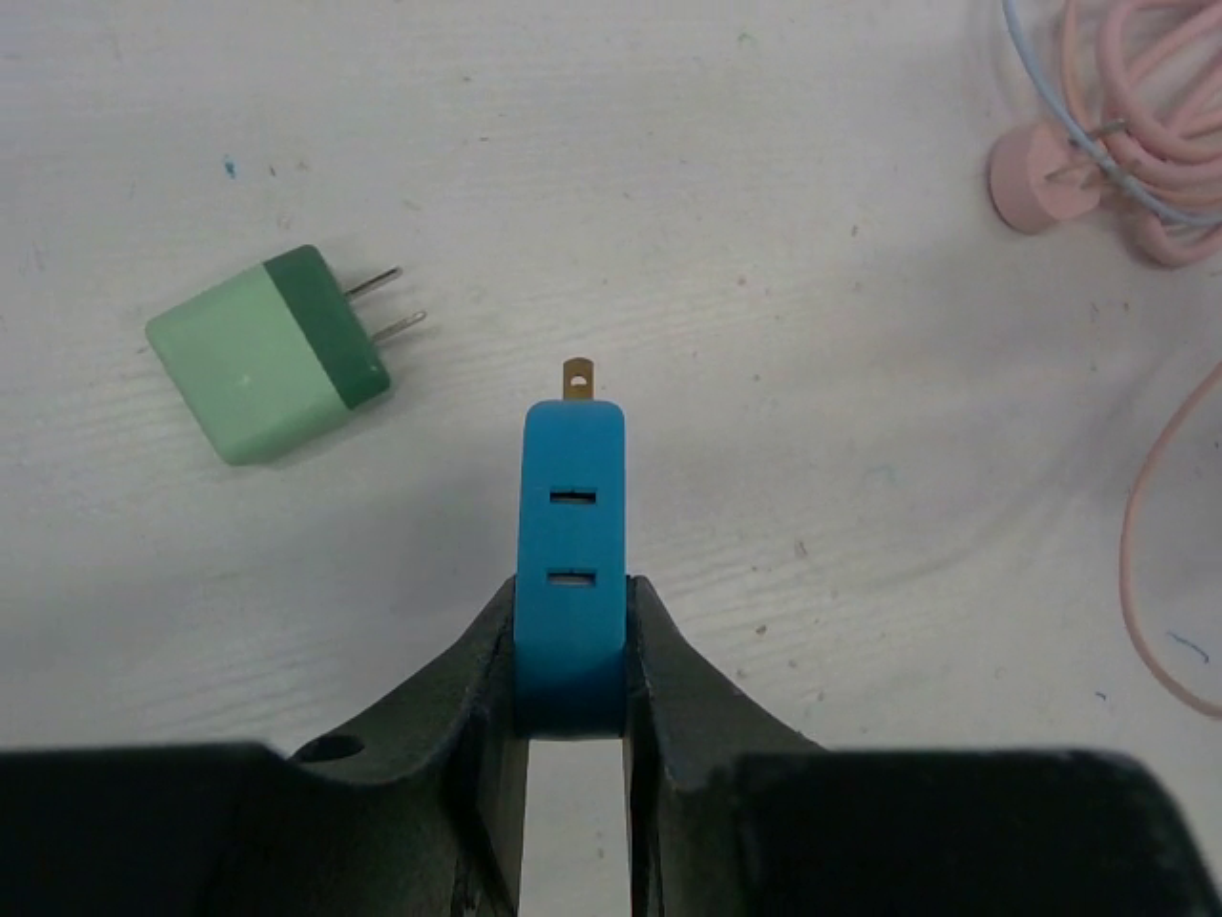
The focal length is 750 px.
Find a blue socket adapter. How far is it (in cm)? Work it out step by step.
Location: (571, 554)
Opposite edges: (569, 400), (569, 734)
Apparent size = 734 - 400 = 334 px
True size: about 5.2 cm
Distance = focal length * true size / apparent size = 750 * 5.2 / 334 = 11.7 cm
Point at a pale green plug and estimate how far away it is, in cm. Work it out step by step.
Location: (270, 365)
Opposite edges: (254, 267), (337, 427)
Apparent size = sqrt((337 - 254)^2 + (427 - 267)^2) = 180 px
True size: about 4.2 cm
Distance = focal length * true size / apparent size = 750 * 4.2 / 180 = 17.5 cm
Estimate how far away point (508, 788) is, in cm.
11.2
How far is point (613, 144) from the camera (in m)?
0.224
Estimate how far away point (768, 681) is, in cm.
23.8
